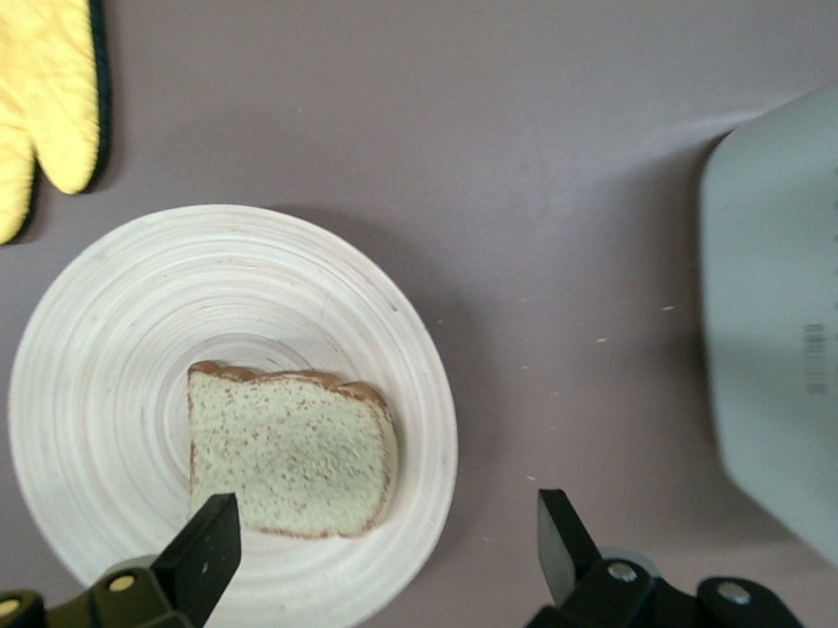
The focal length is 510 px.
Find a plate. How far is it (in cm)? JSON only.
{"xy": [249, 287], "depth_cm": 33.8}
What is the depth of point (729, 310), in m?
0.288
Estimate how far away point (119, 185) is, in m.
0.363
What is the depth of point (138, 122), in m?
0.357
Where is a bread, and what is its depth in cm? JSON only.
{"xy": [301, 444], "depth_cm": 33.8}
